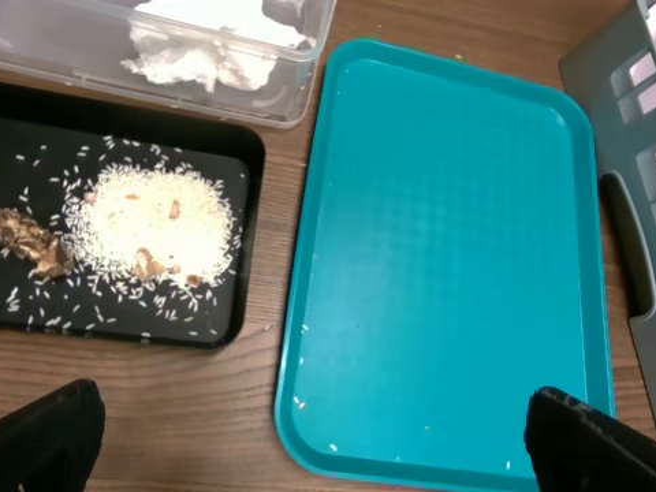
Roughly how far is the surface at (163, 149) from the surface at (481, 265) in the actual scene? Use centimetres. Number only.

31.2

Please tell me the depth of the surface at (138, 438) as seen from the camera. Use centimetres. Number only.

32.0

How far is the surface at (249, 216) from where the picture was taken? Use centimetres. Number only.

38.3

